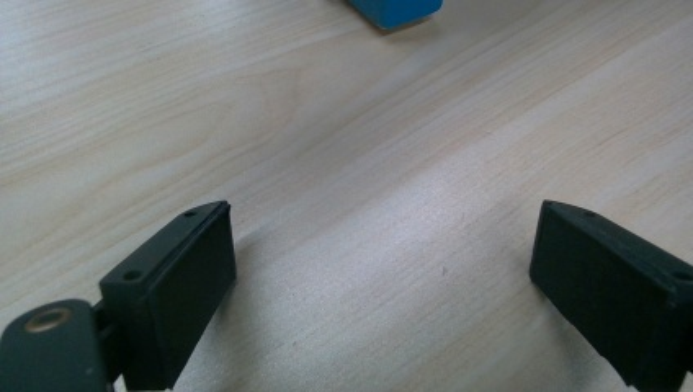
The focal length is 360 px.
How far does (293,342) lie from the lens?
0.312 ft

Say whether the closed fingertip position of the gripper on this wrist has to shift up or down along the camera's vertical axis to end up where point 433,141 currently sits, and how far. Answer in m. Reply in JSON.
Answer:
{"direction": "up", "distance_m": 0.027}

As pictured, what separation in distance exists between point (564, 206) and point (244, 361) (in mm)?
87

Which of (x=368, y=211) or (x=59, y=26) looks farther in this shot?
(x=59, y=26)

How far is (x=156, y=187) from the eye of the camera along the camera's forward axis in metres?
0.117

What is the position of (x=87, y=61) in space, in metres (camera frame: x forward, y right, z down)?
(0.144, -0.106, -0.055)

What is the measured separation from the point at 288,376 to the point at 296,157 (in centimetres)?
6.8

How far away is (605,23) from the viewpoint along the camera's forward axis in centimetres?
15.6

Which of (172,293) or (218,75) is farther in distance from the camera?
(218,75)

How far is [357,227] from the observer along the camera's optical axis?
0.111 meters

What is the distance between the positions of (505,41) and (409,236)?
101 millimetres

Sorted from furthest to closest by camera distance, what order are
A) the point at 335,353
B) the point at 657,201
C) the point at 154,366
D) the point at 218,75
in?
the point at 218,75
the point at 657,201
the point at 335,353
the point at 154,366

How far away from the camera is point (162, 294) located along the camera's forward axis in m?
0.061

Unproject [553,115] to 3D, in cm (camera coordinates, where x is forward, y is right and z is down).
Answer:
(13.2, 7.7, -3.0)

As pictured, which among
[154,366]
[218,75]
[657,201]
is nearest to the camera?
[154,366]

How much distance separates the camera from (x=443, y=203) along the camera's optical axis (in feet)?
0.376

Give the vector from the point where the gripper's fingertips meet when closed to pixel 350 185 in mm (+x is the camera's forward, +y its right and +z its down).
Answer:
(4, -8, -11)

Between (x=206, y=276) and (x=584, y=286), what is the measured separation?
7.8 cm

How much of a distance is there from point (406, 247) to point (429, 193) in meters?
0.021

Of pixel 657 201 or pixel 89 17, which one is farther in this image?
pixel 89 17

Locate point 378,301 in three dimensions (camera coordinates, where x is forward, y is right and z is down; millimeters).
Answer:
(100, 9, 30)

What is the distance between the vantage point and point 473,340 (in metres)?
0.095

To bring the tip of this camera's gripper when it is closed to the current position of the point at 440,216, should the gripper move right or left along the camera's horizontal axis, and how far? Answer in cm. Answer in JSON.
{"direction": "right", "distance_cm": 2.0}

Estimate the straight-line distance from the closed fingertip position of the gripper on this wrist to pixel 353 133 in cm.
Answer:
3.4

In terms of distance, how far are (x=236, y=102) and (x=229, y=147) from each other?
21mm

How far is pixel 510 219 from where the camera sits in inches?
4.42

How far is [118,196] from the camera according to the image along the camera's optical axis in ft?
0.377
